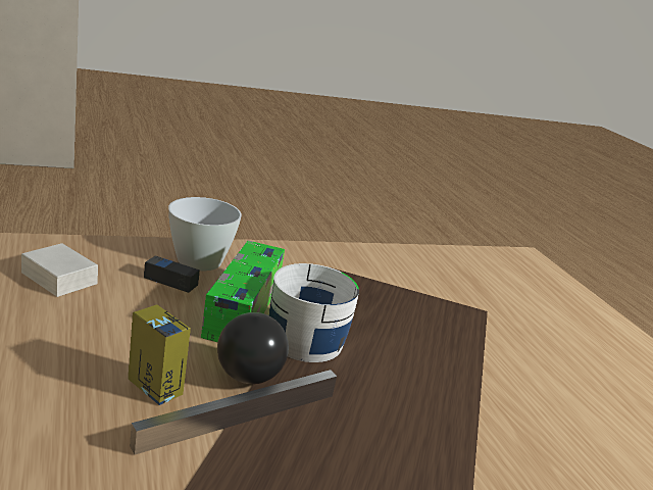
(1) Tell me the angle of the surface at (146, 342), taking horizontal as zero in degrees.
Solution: approx. 90 degrees
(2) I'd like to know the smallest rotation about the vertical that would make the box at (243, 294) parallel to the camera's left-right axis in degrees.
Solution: approx. 80 degrees
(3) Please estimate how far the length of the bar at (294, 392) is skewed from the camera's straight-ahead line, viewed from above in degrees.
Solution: approx. 50 degrees
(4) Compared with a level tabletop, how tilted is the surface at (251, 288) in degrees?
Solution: approx. 0 degrees
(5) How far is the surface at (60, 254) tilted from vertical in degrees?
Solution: approx. 90 degrees
